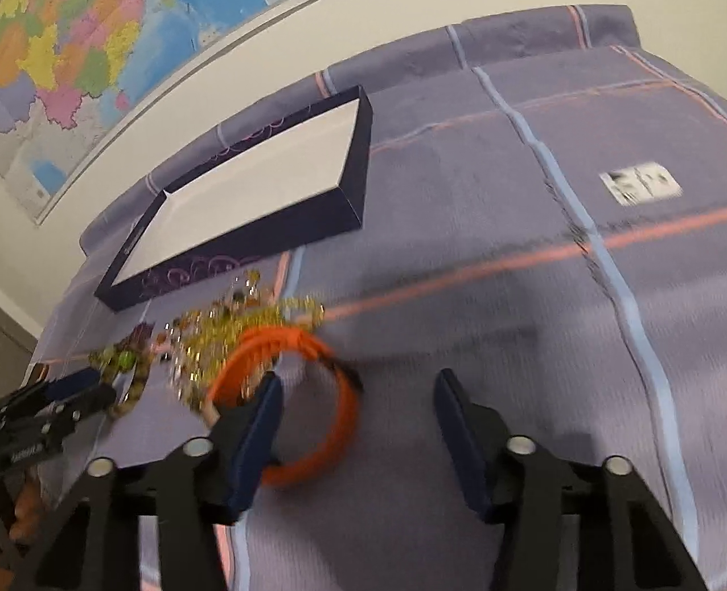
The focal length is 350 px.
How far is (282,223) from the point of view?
20.4 centimetres

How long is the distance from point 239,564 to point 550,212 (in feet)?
0.695

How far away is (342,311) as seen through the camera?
0.171 meters

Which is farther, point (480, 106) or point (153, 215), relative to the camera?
point (153, 215)

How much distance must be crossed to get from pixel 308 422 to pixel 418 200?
0.135 metres

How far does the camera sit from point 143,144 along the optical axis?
45.6cm

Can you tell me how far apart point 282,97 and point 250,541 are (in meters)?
0.456

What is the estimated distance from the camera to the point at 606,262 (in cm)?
12.1

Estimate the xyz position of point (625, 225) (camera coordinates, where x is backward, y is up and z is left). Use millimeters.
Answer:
(-126, 32, -121)

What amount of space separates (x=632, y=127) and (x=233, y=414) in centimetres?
26.0

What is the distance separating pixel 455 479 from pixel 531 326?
0.062m

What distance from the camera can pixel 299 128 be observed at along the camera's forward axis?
33.3 cm

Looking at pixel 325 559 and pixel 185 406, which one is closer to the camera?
pixel 325 559

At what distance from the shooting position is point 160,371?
0.682ft

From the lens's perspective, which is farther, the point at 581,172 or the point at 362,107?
the point at 362,107

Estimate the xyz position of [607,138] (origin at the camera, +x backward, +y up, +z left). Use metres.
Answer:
(-0.160, 0.095, -0.150)

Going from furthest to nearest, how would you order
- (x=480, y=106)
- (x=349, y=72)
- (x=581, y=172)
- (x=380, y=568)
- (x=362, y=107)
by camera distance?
(x=349, y=72) > (x=362, y=107) > (x=480, y=106) > (x=581, y=172) > (x=380, y=568)

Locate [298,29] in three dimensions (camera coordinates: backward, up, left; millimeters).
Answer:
(-335, 327, 79)

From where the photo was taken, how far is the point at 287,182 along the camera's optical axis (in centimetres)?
29.0

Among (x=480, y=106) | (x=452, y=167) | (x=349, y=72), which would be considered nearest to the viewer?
(x=452, y=167)

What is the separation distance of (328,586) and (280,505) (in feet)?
0.129

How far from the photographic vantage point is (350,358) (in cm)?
15.1

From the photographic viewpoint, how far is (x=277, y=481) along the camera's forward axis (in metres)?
0.122
